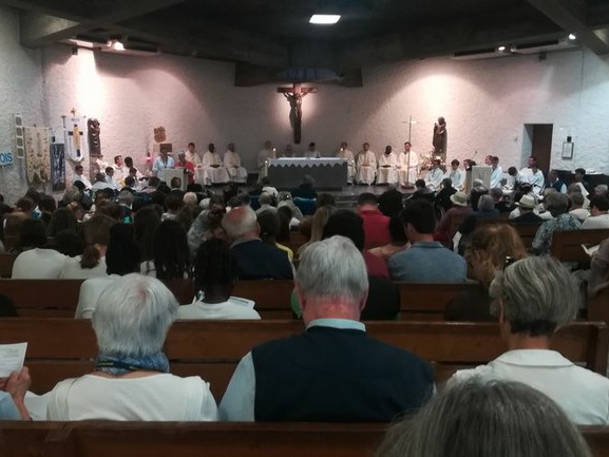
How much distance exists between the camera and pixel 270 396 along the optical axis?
1.80m

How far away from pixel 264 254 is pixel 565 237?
3290mm

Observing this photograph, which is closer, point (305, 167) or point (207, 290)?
point (207, 290)

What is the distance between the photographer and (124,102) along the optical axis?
15.0 meters

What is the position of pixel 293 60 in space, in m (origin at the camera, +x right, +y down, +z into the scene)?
(-0.28, -4.32, 16.57)

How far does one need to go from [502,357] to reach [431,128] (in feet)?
54.2

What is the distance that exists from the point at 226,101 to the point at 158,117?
2.43m

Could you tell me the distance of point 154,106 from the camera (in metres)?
15.9

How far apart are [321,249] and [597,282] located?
4353mm

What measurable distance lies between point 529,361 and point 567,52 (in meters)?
14.8

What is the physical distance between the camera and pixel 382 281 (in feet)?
10.6

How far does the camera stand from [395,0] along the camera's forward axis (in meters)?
12.5

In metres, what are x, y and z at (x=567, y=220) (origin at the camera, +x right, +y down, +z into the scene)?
(2.53, -0.08, 6.32)

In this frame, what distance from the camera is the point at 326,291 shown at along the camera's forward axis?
6.58 feet

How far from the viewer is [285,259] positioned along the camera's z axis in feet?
13.2

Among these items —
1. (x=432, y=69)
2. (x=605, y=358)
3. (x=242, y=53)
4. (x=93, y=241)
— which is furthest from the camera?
(x=432, y=69)

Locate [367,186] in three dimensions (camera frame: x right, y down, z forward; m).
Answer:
(1.70, -1.14, 17.43)

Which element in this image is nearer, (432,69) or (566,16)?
(566,16)

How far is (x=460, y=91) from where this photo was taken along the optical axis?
17.3m

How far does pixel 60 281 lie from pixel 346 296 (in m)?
2.22

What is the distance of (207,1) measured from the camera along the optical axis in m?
12.5

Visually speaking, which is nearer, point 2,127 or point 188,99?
point 2,127

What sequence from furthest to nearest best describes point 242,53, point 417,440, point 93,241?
point 242,53 > point 93,241 > point 417,440
